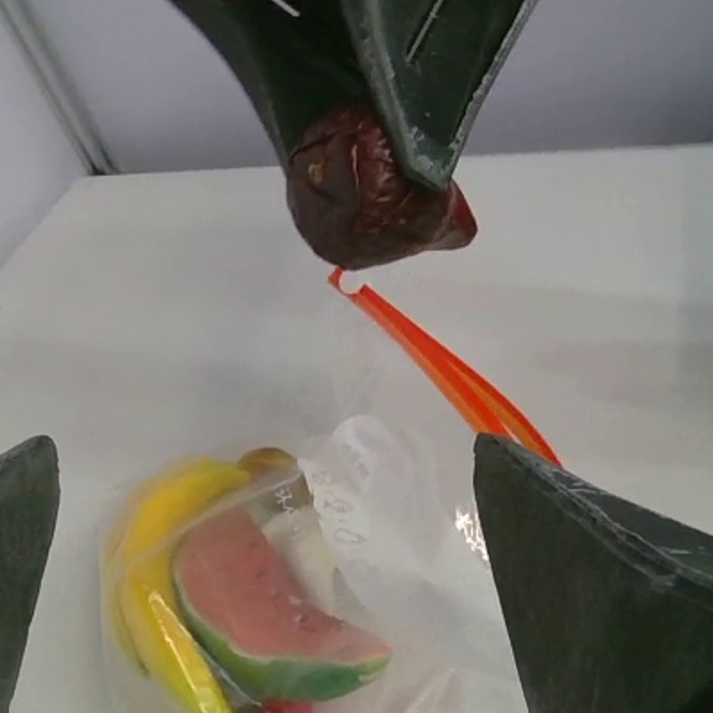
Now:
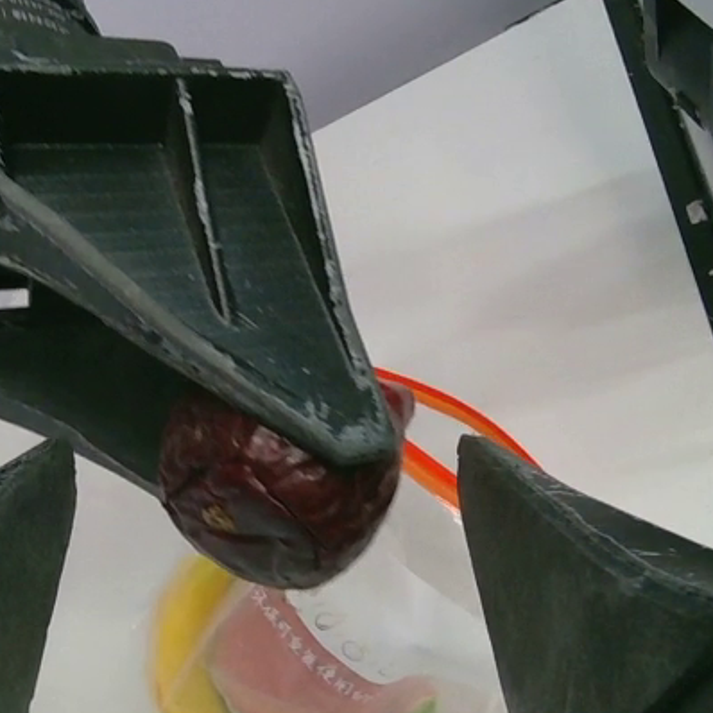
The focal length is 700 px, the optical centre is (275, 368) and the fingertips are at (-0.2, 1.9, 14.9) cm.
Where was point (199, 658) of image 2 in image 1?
[166, 548]
